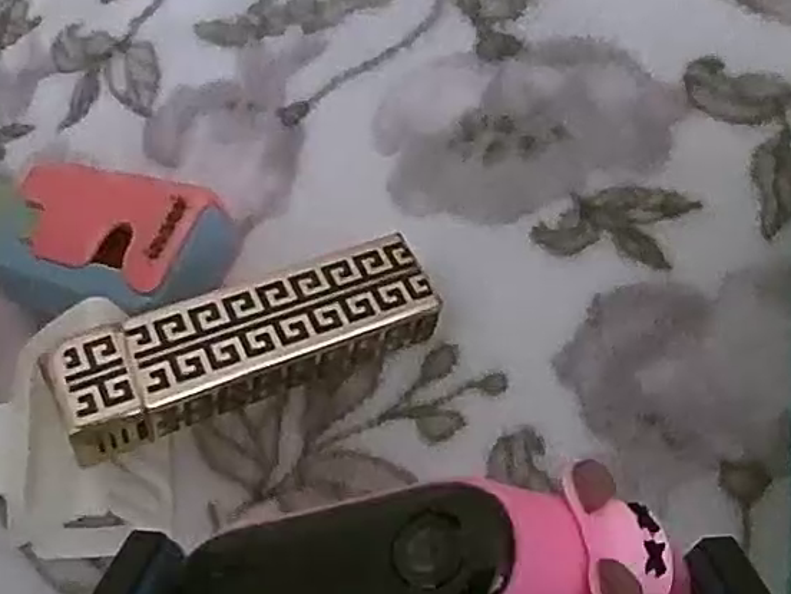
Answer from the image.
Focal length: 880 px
[request] Which would a lidar pulse from the camera bounce back from sooner: the gold patterned bar at (x=123, y=385) or the pink watch at (x=459, y=586)?
[reply] The pink watch.
[request] In the picture, is moving to the gold patterned bar at (x=123, y=385) from the centre a move away from or towards the left edge?
[reply] Towards.
[request] Would pulling the pink watch at (x=459, y=586) toward the gold patterned bar at (x=123, y=385) mean dragging it to the left in the image?
[reply] Yes.
[request] Were both items moved onto the same ray from the camera without changing their distances, which would be the occluder, the gold patterned bar at (x=123, y=385) or the pink watch at (x=459, y=586)?
[reply] The pink watch.
[request] Which side of the photo, bottom or top, should a crop start from so that the gold patterned bar at (x=123, y=385) disappears before the pink watch at (x=459, y=586)?
[reply] Top.
